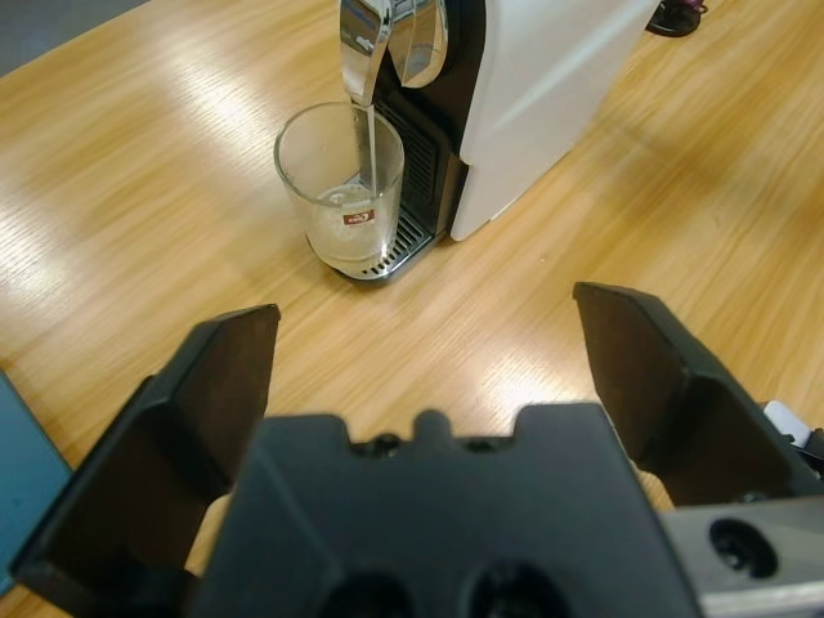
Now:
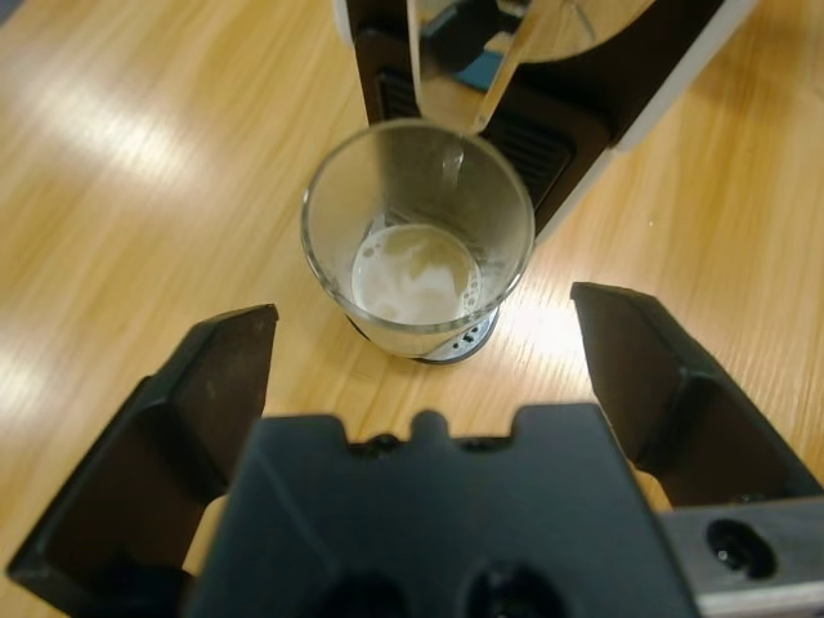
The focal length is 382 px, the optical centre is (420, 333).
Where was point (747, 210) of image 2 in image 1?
[616, 276]
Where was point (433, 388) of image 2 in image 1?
[344, 302]
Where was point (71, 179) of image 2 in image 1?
[176, 97]
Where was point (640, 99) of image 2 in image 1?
[460, 125]
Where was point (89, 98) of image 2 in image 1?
[210, 55]
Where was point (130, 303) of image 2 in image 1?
[177, 180]
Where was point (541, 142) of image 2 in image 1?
[424, 141]
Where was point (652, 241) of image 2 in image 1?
[536, 270]
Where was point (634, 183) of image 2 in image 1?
[541, 230]
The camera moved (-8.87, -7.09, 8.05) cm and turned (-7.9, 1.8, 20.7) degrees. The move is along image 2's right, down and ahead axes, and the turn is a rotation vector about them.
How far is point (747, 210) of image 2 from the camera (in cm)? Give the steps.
In image 1: (616, 276)
Lens distortion: small
Corrected for the turn = (616, 276) rotated by (7.9, -1.8, -20.7) degrees = (566, 157)
Parallax in x = 566 - 747 = -181 px
Pixels from centre = 566 - 420 = 146 px
Depth = (focal length * move right - pixels from centre * move ahead) / parallax = (382 * (-8.87) - 146 * 8.05) / (-181) = (-3388.34 - 1175.3) / (-181) = -4563.64 / (-181) = 25.2 cm
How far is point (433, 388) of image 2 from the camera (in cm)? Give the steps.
In image 1: (344, 302)
Lens distortion: small
Corrected for the turn = (344, 302) rotated by (7.9, -1.8, -20.7) degrees = (315, 281)
Parallax in x = 315 - 433 = -118 px
Pixels from centre = 315 - 420 = -105 px
Depth = (focal length * move right - pixels from centre * move ahead) / parallax = (382 * (-8.87) - (-105) * 8.05) / (-118) = (-3388.34 - (-845.25)) / (-118) = -2543.09 / (-118) = 21.6 cm
